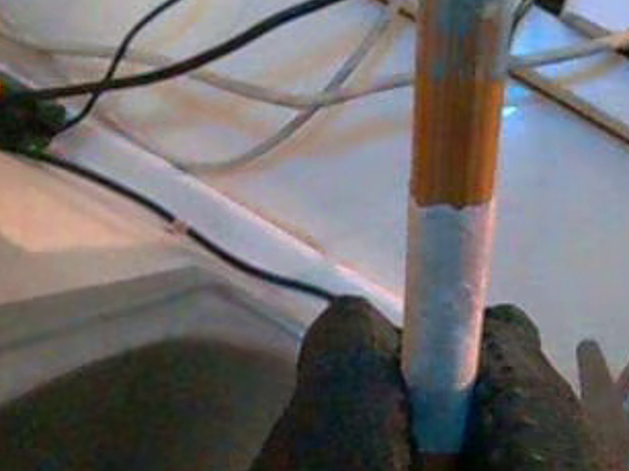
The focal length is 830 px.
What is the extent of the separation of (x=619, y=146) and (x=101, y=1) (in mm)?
358

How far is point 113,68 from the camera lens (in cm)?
54.9

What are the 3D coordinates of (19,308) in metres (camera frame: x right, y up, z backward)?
(-0.109, -0.027, -0.308)

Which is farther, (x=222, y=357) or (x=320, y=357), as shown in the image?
(x=222, y=357)

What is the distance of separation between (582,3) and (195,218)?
11.02 inches

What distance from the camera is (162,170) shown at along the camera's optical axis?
22.29 inches

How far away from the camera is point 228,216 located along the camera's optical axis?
0.559 metres

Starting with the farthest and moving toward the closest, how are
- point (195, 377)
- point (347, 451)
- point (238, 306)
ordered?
point (238, 306) → point (195, 377) → point (347, 451)

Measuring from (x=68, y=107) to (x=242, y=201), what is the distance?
133 mm

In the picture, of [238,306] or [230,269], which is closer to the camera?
[238,306]

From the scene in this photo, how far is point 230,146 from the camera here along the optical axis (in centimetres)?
56.2

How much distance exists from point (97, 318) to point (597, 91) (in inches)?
12.92

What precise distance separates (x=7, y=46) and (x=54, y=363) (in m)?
0.357

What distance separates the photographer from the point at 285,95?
503 millimetres

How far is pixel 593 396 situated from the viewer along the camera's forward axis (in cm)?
43.6

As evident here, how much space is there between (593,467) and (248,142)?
1.658 ft

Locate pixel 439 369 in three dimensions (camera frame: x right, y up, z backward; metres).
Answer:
(0.012, -0.013, -0.076)

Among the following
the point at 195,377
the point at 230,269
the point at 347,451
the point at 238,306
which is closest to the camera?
the point at 347,451

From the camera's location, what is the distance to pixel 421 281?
0.074 m

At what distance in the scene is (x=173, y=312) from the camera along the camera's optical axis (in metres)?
0.408

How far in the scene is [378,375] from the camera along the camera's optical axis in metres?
0.075

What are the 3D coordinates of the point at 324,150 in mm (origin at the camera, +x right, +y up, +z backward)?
(7, 56, -548)

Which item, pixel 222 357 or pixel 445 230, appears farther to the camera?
pixel 222 357
